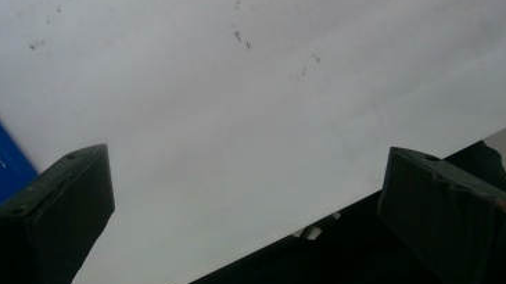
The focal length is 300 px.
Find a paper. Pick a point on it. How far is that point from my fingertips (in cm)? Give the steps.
Where the fingertips would meet: pixel (240, 157), depth ≈ 11.4 cm
Paper: pixel (212, 96), depth ≈ 22.3 cm
Ahead = object depth - fingertip depth = 22.3 - 11.4 = 10.9 cm
Right of the fingertips ≈ -1.1 cm
Down from the fingertips ≈ -3.8 cm
Total distance = sqrt(ahead^2 + right^2 + down^2) = sqrt(10.9^2 + (-1.1)^2 + (-3.8)^2) = 11.6 cm
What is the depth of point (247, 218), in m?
0.25
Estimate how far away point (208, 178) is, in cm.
23.7
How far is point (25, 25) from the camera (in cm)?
20.5
